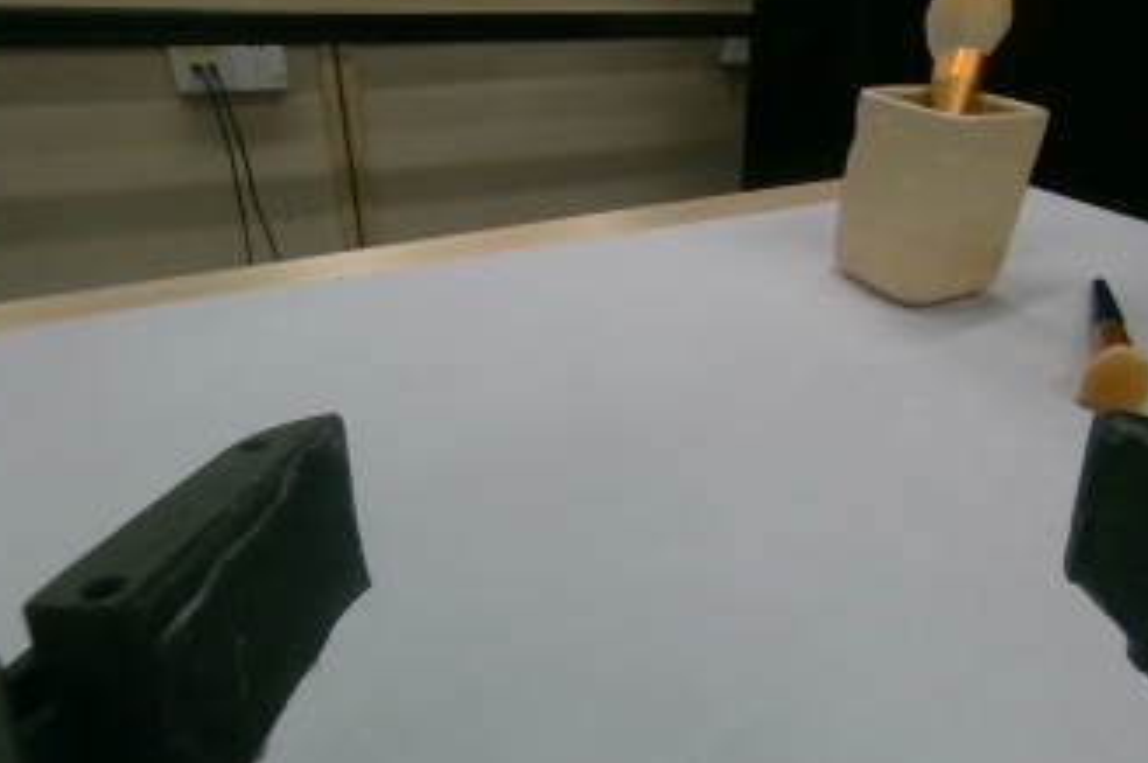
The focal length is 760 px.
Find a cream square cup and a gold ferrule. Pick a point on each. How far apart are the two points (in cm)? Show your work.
Cream square cup: pixel (939, 162), depth ~ 39.3 cm
Gold ferrule: pixel (960, 64), depth ~ 40.9 cm
Offset in the image plane ~ 6.1 cm
Depth offset = 40.9 - 39.3 = 1.6 cm
Straight-line distance = sqrt(offset in the image plane**2 + depth offset**2) = sqrt(6.1**2 + 1.6**2) = 6.3 cm
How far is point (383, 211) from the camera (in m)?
1.521
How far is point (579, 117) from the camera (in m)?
1.651
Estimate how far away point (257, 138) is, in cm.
132.1
